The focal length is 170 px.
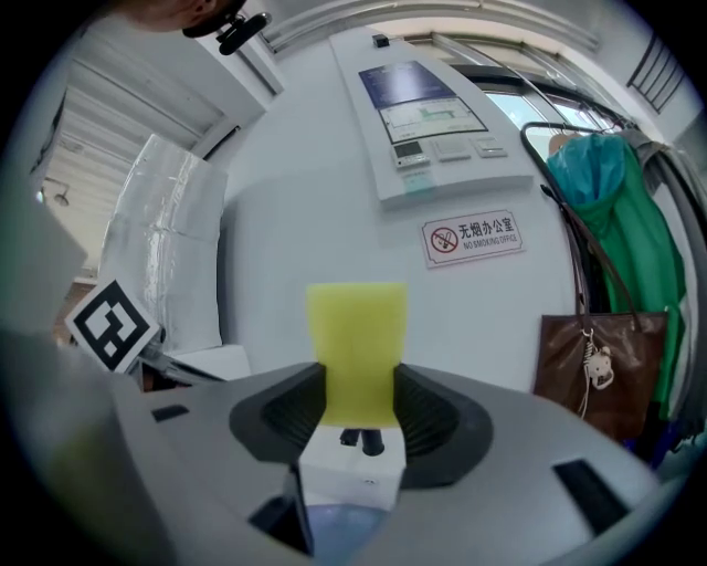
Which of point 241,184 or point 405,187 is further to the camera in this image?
point 241,184

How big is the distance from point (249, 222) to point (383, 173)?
20.63 inches

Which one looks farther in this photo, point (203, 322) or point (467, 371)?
point (203, 322)

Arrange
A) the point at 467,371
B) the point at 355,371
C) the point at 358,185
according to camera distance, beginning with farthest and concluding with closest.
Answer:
the point at 358,185 > the point at 467,371 > the point at 355,371

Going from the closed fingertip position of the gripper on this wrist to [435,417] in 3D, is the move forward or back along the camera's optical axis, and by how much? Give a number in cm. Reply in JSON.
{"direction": "back", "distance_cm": 4.7}

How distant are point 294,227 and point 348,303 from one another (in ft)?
1.546

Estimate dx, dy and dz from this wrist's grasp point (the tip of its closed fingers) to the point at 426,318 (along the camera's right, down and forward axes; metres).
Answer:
(0.162, 0.028, 0.249)

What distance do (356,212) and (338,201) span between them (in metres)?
0.072

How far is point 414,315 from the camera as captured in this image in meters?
0.364

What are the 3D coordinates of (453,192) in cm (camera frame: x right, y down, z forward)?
(23.9, -22.6, 35.6)

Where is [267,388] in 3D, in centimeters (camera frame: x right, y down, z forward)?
(-4.1, 4.8, 6.3)

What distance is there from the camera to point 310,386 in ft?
0.284

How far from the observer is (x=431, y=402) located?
0.065 metres

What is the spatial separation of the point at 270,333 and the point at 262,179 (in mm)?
614

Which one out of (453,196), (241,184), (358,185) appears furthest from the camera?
(241,184)

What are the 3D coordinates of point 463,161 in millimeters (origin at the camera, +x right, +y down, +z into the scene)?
(261, -300, 320)

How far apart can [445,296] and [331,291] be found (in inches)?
12.80

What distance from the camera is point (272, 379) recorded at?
0.243 feet

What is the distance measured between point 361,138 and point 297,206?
32.2cm

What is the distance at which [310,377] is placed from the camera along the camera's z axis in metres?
0.087

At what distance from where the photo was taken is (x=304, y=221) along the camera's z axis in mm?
483

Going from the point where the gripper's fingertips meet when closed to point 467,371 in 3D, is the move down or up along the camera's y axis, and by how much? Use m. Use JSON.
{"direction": "down", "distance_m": 0.149}

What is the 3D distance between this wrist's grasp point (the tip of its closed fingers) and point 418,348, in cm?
30.1

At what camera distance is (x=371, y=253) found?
16.23 inches

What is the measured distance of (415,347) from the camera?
35.4 cm

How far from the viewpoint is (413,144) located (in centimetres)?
35.3

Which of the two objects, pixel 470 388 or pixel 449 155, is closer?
pixel 470 388
